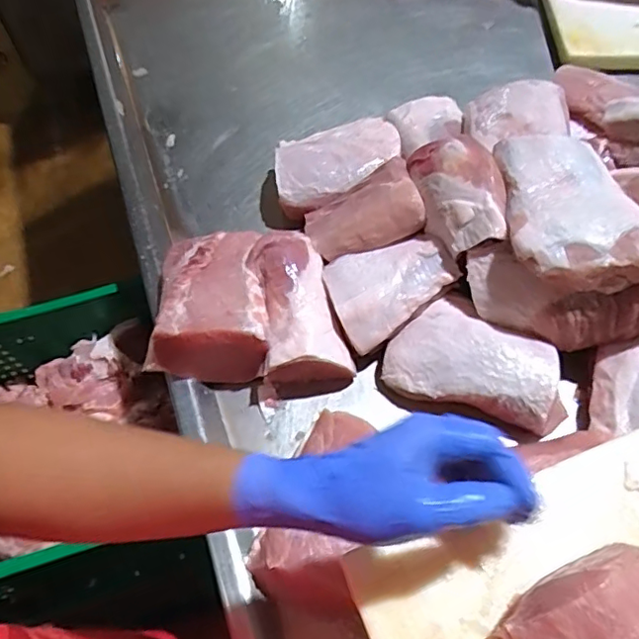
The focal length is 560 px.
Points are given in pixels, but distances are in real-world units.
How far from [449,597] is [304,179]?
1.668ft

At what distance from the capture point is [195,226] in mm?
749

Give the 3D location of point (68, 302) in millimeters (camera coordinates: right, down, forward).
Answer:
(-348, -24, 782)

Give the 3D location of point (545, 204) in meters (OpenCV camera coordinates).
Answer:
(0.220, -0.112, 0.548)

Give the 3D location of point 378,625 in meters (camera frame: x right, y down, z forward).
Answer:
(0.036, 0.187, 0.344)

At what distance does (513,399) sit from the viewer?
0.55 metres

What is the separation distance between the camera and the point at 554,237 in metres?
0.53

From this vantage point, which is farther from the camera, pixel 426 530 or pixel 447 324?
pixel 447 324

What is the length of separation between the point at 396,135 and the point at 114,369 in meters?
0.50

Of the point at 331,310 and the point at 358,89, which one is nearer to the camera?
the point at 331,310

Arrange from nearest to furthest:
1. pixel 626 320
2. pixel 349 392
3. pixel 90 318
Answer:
1. pixel 626 320
2. pixel 349 392
3. pixel 90 318

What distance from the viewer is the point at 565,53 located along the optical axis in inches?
32.87

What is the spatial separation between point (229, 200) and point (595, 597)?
0.62m

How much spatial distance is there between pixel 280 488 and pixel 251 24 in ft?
2.90

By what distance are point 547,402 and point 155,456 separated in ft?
1.26

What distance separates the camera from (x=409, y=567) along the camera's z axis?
36.0cm

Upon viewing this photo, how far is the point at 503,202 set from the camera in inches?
22.52

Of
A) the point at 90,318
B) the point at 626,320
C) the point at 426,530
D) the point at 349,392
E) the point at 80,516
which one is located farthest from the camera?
the point at 90,318

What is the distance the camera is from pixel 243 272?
61.9cm

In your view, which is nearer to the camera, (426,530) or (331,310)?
(426,530)

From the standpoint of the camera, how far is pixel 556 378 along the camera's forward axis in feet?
1.83

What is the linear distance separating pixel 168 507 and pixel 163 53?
2.811 ft

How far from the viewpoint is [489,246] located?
57.6 centimetres
